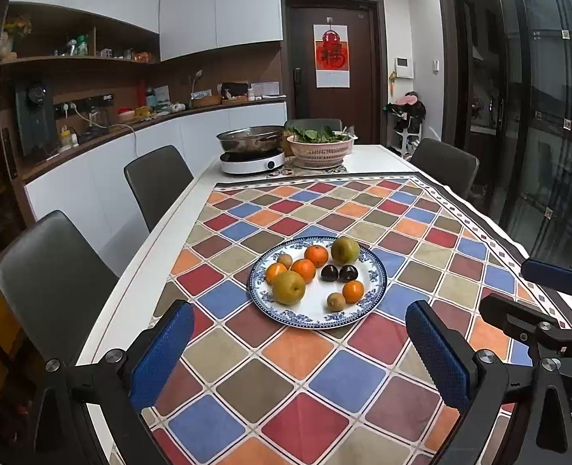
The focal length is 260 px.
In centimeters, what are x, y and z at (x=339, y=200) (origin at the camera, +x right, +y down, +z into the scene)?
(14.2, -8.4, 66.6)

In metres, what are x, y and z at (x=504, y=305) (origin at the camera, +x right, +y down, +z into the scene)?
(0.120, 0.041, 0.100)

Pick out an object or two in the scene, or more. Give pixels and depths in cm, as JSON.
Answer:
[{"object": "plate", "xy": [370, 301], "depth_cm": 34.1}]

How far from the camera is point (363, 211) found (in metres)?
0.603

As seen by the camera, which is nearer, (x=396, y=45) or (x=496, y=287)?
(x=496, y=287)

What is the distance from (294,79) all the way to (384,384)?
97.96 inches

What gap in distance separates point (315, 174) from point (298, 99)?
5.675 ft

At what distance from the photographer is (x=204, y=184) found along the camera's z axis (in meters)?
0.871

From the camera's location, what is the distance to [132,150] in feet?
3.908

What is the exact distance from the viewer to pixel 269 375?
0.887ft

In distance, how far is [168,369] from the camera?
0.085 metres

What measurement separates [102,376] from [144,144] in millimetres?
1594

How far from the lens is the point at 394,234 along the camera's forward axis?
0.507 metres

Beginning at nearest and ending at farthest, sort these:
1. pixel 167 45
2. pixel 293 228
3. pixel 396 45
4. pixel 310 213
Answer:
pixel 293 228
pixel 310 213
pixel 167 45
pixel 396 45

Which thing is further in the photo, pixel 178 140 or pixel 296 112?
pixel 296 112

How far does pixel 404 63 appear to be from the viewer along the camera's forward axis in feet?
6.094

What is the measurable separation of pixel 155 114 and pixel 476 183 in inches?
111.52

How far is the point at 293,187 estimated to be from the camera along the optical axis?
0.770m
